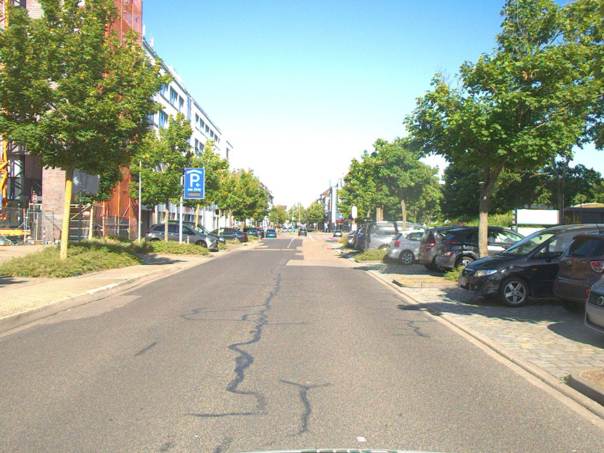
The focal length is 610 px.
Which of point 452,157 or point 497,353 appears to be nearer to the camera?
point 497,353

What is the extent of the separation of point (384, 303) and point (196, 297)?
13.3ft

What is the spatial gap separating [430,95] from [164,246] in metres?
18.5

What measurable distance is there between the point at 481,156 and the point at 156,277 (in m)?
10.1

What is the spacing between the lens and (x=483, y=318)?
10.6 metres

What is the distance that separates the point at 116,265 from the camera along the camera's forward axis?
66.2 feet

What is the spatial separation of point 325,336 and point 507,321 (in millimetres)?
3523

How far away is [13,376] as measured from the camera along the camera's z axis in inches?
249

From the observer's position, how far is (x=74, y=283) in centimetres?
1479

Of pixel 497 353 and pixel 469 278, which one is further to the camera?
pixel 469 278

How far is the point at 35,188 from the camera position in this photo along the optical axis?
36.3 m

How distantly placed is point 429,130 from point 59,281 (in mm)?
10547

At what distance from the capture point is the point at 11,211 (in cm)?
4514

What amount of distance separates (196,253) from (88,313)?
67.3 ft

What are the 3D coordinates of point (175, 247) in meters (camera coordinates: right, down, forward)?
(-6.44, 0.99, 31.22)

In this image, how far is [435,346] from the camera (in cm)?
809

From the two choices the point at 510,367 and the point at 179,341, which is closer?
the point at 510,367

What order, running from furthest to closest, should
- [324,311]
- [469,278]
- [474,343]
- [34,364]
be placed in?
[469,278]
[324,311]
[474,343]
[34,364]

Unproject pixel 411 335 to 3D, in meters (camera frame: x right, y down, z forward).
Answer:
(1.59, 1.51, 8.82)

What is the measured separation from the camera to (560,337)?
863 centimetres

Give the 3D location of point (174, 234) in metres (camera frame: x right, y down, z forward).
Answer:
(-7.67, 0.46, 36.82)

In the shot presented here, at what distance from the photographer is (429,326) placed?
984cm

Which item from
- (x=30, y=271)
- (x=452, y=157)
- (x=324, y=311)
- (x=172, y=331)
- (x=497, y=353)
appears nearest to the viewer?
(x=497, y=353)
